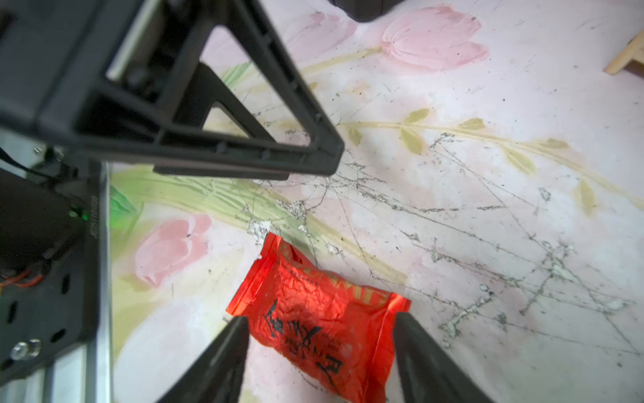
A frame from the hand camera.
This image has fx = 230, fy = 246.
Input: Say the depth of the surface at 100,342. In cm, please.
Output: 16.0 centimeters
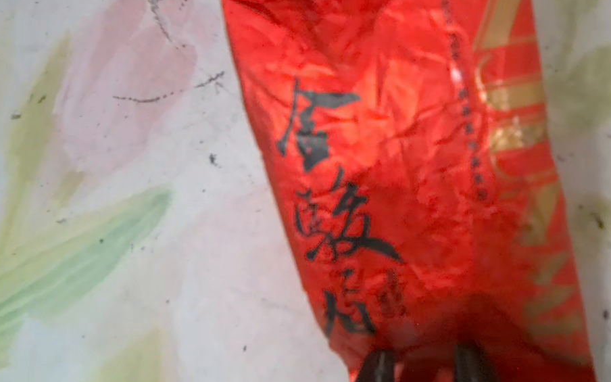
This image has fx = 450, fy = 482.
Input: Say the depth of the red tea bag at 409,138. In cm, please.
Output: 7.6 centimeters
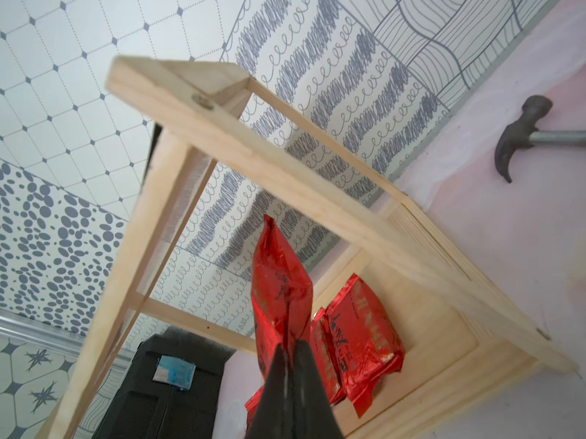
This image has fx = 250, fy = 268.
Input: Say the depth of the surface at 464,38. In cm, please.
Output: 28.4 centimeters
